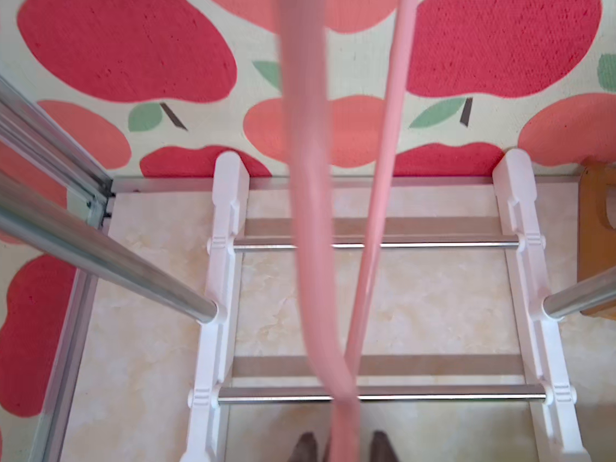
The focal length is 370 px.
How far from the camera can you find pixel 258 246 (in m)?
0.443

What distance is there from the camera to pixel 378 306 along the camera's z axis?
434 mm

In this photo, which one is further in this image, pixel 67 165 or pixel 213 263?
pixel 67 165

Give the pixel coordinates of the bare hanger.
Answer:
(315, 205)

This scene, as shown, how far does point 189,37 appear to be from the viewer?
1.122 ft

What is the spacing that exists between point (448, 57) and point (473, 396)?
0.315 m

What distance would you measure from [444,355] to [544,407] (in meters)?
0.108

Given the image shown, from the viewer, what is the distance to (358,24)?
317 millimetres

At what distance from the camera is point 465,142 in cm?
44.4

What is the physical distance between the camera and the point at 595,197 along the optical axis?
0.420m

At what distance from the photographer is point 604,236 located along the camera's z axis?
0.383m

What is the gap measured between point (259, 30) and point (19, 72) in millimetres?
249

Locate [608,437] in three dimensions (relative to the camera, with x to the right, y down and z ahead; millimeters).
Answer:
(324, 208, 356)

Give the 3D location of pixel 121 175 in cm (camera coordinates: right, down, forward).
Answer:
(-26.0, -7.3, 55.4)

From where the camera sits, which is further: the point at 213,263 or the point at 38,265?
the point at 38,265

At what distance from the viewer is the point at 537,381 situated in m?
0.359

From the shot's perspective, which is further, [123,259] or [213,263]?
[213,263]

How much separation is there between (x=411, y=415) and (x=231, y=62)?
1.278 ft
